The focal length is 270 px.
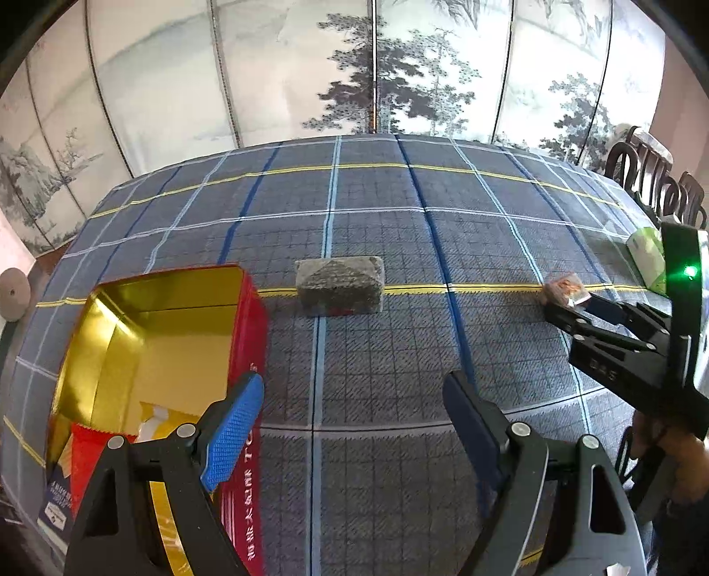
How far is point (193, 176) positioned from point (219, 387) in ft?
1.264

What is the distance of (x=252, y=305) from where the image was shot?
0.552 feet

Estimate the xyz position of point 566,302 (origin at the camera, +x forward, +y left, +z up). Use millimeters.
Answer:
(176, -177, -2)

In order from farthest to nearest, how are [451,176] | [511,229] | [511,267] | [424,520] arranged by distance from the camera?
1. [451,176]
2. [511,229]
3. [511,267]
4. [424,520]

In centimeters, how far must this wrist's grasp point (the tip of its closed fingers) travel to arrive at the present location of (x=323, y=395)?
4.9

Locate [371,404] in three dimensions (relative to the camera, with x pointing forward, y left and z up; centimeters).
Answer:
(16.4, -1.1, -6.6)

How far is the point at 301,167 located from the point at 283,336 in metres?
0.268

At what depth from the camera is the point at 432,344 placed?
186 millimetres

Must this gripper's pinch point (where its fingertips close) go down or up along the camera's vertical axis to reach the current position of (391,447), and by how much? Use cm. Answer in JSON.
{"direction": "down", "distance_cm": 5.3}

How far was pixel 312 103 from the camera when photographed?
71.4cm

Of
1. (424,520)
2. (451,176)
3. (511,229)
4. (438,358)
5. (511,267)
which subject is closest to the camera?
(424,520)

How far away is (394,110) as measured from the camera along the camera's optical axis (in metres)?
0.737

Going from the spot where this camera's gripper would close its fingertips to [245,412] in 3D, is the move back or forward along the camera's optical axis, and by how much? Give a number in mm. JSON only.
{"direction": "back", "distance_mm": 41}

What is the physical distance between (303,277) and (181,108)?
3.220 ft

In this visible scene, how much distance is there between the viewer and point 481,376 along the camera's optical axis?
0.558 ft

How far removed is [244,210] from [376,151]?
0.220m

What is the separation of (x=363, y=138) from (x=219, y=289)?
375mm

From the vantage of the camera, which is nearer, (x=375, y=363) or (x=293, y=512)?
(x=293, y=512)

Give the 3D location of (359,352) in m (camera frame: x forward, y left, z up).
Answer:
(0.186, -0.004, -0.035)

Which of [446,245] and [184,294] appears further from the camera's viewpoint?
[446,245]

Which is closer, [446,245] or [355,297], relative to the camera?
[355,297]

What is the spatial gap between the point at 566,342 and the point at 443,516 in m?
0.171

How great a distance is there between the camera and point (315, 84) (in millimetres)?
658

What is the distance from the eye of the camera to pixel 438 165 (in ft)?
1.144

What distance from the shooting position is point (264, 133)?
79.6cm

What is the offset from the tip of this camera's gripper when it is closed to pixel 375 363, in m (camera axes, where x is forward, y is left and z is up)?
(0.050, -0.015, -0.007)

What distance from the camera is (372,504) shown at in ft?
0.413
